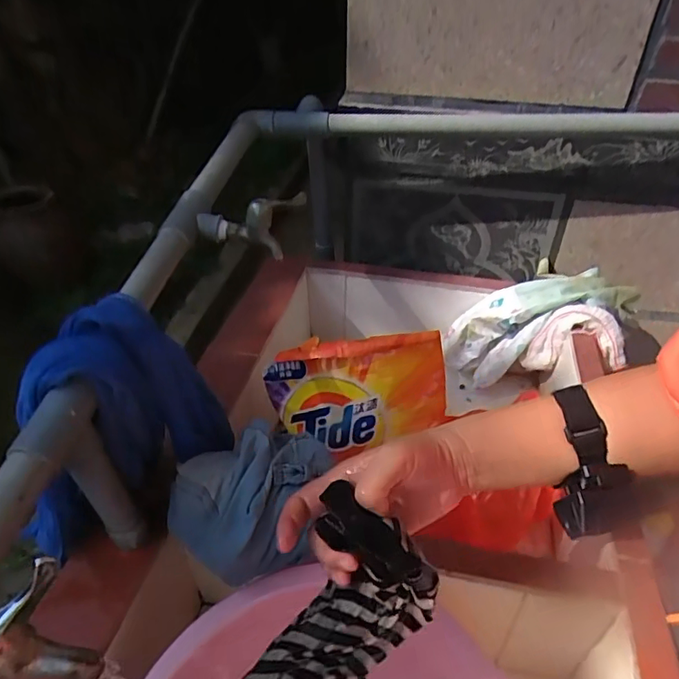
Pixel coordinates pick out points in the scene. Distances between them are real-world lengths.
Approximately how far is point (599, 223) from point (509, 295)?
8.17 inches

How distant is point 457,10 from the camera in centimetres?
76.0

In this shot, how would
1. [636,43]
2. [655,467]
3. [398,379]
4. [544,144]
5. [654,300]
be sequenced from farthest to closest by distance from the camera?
[654,300], [544,144], [636,43], [398,379], [655,467]

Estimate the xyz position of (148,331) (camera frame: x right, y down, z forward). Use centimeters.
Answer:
(-16.9, -0.6, 47.4)

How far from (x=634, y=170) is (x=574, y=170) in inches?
3.67

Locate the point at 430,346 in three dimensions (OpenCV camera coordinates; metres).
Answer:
(0.113, 0.009, 0.658)

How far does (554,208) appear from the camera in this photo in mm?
928

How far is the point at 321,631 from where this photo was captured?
0.34m

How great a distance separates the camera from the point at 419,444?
0.37m

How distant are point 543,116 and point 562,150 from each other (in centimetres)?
6.5

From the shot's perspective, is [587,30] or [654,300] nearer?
[587,30]

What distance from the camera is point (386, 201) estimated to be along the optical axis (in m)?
0.97

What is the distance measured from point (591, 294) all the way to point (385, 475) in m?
0.66

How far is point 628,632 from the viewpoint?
47.2 centimetres

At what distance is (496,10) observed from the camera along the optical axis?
77.0cm

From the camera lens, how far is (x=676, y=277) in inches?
38.29

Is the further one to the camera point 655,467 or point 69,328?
point 69,328

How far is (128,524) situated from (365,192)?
0.67 m

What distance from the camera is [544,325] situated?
87.2 centimetres

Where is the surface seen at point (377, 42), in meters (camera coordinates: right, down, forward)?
(0.053, -0.411, 0.759)

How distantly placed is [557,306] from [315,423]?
0.45m

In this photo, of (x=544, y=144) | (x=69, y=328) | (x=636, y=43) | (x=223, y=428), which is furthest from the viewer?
(x=544, y=144)
